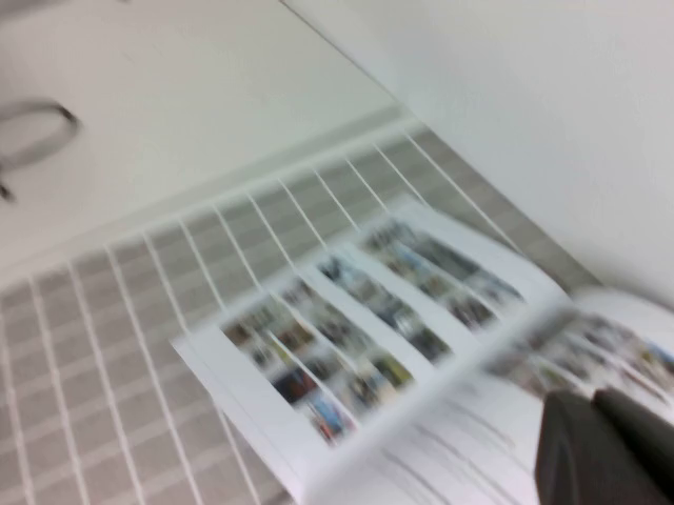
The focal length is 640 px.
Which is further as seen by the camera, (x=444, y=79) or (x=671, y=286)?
(x=444, y=79)

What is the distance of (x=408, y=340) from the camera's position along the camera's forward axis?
20.94 inches

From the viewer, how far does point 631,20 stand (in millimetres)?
401

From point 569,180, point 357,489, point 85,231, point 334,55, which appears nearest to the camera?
point 357,489

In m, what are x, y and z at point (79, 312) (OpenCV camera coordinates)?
(-0.241, 0.044, 0.608)

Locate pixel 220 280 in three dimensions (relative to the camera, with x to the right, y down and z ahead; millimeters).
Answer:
(-110, 13, 616)

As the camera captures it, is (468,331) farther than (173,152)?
No

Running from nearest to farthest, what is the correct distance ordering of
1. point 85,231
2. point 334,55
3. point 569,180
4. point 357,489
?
point 357,489 < point 569,180 < point 85,231 < point 334,55

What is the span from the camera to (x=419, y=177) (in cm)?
67.5

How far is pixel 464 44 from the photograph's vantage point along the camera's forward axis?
0.593m

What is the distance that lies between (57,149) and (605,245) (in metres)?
0.610

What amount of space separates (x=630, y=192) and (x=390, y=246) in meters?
0.209

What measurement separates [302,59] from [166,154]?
0.225 meters

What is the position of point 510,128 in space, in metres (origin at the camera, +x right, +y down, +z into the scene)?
(0.162, -0.128, 0.595)

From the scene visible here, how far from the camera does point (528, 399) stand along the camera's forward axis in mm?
459

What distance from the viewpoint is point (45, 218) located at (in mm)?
694

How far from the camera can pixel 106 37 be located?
903mm

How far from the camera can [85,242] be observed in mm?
665

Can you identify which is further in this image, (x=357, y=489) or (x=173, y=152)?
(x=173, y=152)

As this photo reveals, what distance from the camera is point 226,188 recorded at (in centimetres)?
69.5

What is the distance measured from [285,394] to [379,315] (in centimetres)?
10.6

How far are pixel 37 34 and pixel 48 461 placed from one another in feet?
2.197

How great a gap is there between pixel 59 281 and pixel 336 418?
12.72 inches
